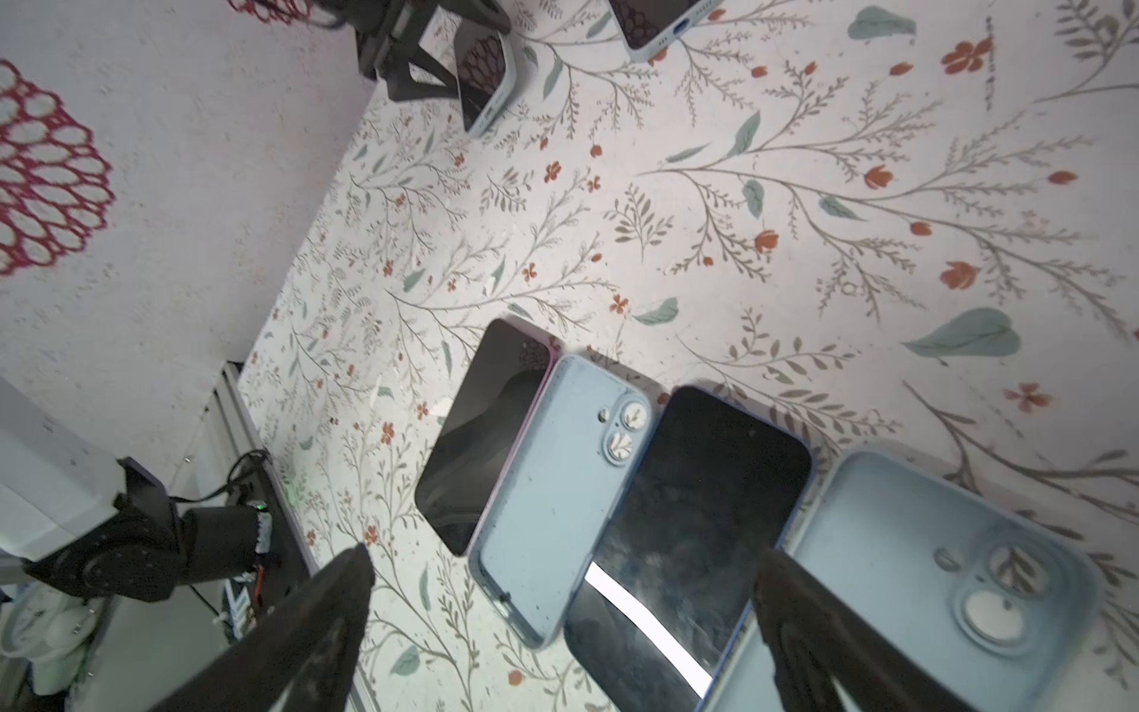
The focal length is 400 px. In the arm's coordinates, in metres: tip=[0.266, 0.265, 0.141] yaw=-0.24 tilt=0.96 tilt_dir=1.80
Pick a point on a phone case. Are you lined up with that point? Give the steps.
Phone case: pixel (970, 587)
Spot straight below the gripper: (699, 537)
Offset right in the picture ≈ 0.093 m
Offset up in the picture ≈ -0.012 m
Picture right, in the arm's axes = (cos(yaw), sin(yaw)) = (cos(-0.24), sin(-0.24)) = (0.971, -0.238)
Picture up, in the arm's axes = (-sin(yaw), cos(yaw)) = (0.238, 0.971)
Move = offset right × picture right + offset up × picture up = 0.093 × (0.971, -0.238) + (-0.012) × (0.238, 0.971) = (0.087, -0.034) m
Goal = tip + move = (0.266, 0.265) + (0.087, -0.034) = (0.353, 0.231) m
Length of the move = √(0.087² + (-0.034)²) = 0.093 m
Lined up (within 0.02 m)? 0.093 ≥ 0.02, so no
